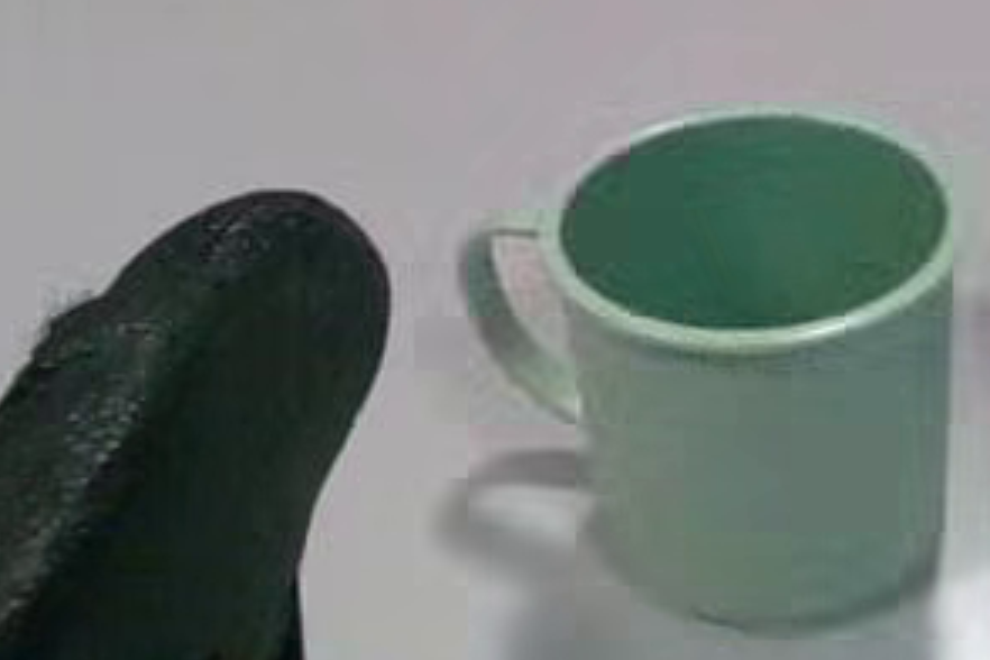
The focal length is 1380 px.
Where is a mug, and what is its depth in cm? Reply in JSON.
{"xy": [752, 355], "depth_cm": 24.2}
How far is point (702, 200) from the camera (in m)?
0.308
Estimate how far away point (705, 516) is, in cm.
26.6
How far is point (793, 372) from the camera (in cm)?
24.5
